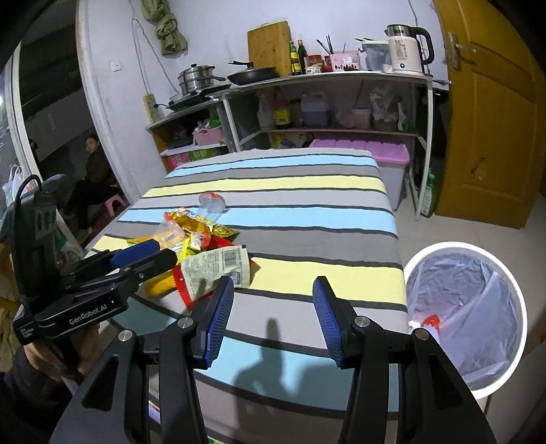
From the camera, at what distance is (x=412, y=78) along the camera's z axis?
1.716ft

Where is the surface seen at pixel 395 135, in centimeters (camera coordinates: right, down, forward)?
(72.2, -54.5, 98.2)

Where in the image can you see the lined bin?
(464,314)

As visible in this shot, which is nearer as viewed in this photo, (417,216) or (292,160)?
(292,160)

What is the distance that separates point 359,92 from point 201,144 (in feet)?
3.41

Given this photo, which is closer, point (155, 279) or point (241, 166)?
point (155, 279)

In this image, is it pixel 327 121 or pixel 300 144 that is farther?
pixel 300 144

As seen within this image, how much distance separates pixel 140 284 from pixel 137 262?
0.461ft

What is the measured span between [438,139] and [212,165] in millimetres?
1095

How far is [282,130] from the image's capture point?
122.8 cm

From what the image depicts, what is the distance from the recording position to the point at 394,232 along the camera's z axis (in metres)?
0.24

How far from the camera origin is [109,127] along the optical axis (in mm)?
978

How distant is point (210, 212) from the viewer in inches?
14.03

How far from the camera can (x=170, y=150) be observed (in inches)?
54.45

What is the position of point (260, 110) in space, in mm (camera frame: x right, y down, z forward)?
(-67, -745, 1173)

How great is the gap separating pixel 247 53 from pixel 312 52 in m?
0.46

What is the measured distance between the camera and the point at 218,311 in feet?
0.29

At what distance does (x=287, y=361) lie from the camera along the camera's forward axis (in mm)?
149
